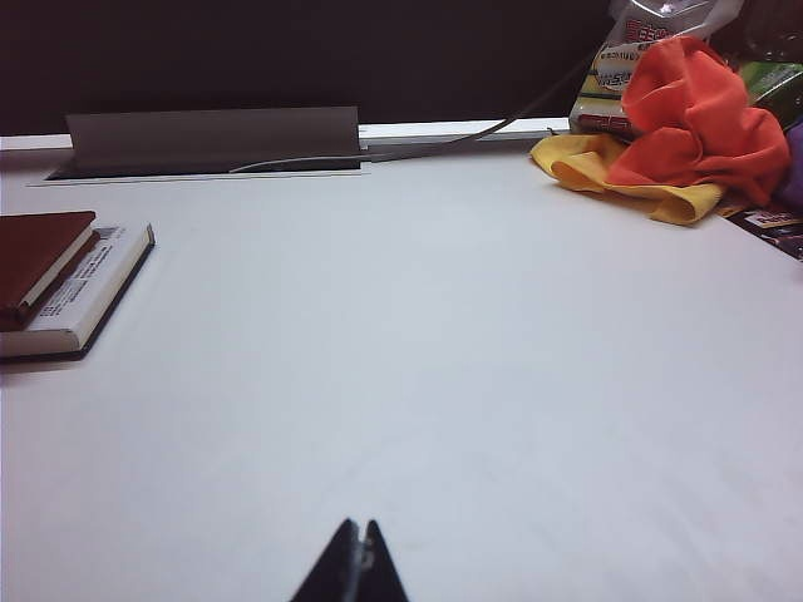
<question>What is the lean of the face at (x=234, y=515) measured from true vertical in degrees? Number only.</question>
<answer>90</answer>
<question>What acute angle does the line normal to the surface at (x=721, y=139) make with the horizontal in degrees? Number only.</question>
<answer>8</answer>
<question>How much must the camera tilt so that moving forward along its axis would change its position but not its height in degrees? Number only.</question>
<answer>31</answer>
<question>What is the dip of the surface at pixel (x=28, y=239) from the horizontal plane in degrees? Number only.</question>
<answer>1</answer>
